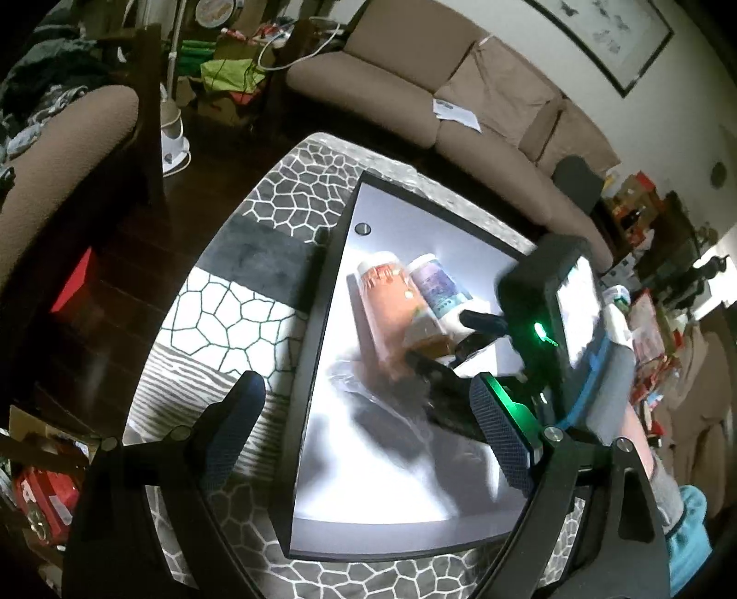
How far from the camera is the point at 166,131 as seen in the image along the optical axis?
67.9 cm

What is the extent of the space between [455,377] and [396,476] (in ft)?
0.475

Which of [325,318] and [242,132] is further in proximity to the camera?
[242,132]

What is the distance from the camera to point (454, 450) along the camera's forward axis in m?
0.287

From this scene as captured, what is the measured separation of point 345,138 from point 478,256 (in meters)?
0.867

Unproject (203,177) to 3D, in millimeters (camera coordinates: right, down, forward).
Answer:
(-582, -425, 831)

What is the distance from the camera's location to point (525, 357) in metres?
0.124

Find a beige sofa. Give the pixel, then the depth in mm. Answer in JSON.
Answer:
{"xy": [461, 106], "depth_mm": 1115}

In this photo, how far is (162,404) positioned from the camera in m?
0.195

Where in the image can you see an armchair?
(55, 161)

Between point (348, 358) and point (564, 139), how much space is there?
1.732m

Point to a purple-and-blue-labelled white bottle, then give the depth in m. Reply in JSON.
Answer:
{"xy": [436, 286], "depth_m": 0.313}

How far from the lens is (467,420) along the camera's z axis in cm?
15.7

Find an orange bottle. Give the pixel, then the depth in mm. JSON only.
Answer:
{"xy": [391, 295], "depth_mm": 274}

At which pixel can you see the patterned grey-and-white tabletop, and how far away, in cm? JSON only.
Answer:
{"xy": [240, 323], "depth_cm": 26.8}

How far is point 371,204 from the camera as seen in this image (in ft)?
1.034

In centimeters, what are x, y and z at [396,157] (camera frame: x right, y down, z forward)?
(11.5, -53.8, 100.4)

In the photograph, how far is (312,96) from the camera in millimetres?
834

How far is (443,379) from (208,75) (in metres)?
1.348

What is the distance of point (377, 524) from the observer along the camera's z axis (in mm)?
214

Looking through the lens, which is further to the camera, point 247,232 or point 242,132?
point 242,132

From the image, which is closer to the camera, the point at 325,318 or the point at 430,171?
the point at 325,318
